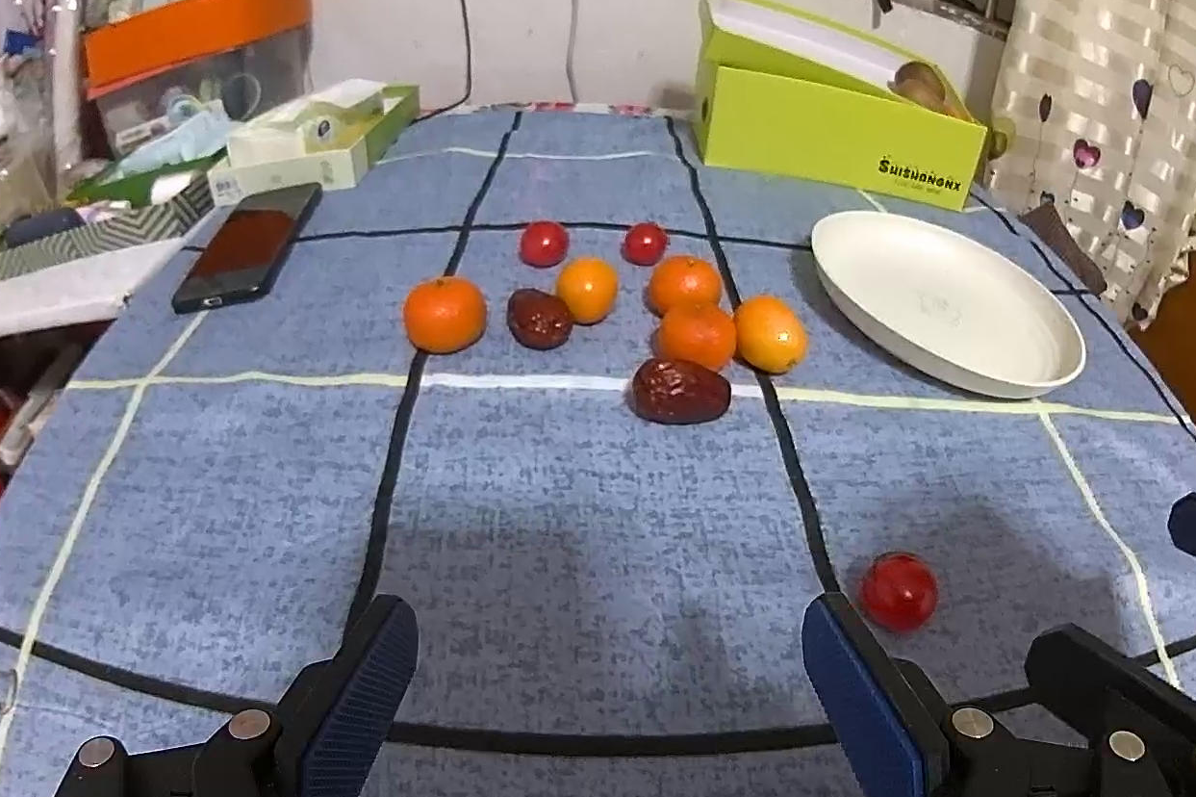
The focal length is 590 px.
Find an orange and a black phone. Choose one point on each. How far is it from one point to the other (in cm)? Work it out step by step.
Orange: at (445, 310), depth ≈ 26.0 cm
Black phone: at (242, 258), depth ≈ 32.8 cm
Gap in the image plane ≈ 18.0 cm
Depth gap = 32.8 - 26.0 = 6.8 cm
Straight-line distance = sqrt(gap in the image plane^2 + depth gap^2) = sqrt(18.0^2 + 6.8^2) = 19.2 cm
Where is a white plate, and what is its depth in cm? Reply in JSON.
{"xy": [927, 293], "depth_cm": 33.9}
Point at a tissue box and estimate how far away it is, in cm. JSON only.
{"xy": [339, 167], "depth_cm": 41.2}
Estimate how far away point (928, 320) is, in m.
0.317
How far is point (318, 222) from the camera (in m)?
0.378
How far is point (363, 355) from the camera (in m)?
0.271
